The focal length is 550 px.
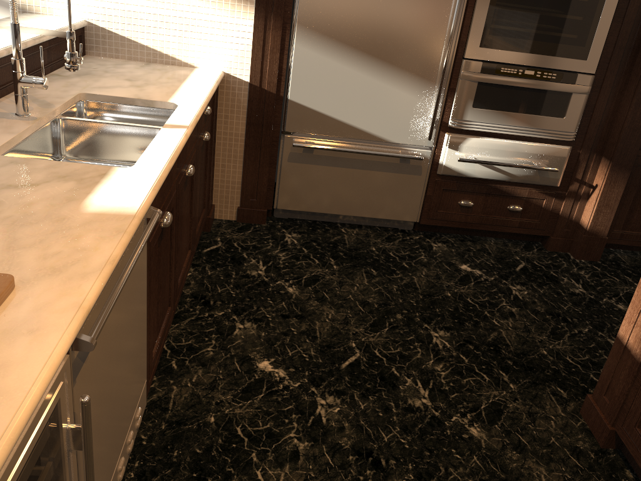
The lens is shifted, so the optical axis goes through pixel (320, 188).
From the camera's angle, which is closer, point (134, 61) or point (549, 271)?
point (134, 61)

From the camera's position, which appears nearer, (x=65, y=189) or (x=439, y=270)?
(x=65, y=189)

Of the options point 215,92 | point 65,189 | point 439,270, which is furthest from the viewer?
point 439,270

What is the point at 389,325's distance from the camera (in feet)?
8.59

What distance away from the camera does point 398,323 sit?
2641 millimetres

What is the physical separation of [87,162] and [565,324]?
2.39 m

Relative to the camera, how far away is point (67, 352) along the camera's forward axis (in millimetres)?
1065

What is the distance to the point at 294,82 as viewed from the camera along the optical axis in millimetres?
3072

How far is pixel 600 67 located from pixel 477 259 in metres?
1.29

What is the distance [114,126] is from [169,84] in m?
0.56

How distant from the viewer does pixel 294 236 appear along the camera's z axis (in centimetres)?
331

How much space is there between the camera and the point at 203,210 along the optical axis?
305 centimetres

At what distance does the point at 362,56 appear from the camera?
303cm

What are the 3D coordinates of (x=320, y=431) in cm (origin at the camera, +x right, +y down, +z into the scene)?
(0, 88, 199)

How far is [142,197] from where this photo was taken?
150cm

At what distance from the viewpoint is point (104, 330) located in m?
1.30

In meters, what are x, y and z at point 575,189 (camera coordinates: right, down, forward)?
(1.57, 0.01, 3.40)

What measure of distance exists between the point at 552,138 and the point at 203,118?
2.01 metres

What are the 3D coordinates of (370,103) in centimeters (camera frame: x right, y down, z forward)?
(29, -48, 314)

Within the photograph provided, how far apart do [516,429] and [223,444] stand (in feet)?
3.63

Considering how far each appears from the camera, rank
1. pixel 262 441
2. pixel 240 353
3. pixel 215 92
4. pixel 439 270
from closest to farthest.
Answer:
1. pixel 262 441
2. pixel 240 353
3. pixel 215 92
4. pixel 439 270

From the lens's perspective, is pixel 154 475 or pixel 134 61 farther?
pixel 134 61

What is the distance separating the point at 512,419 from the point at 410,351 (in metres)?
0.49
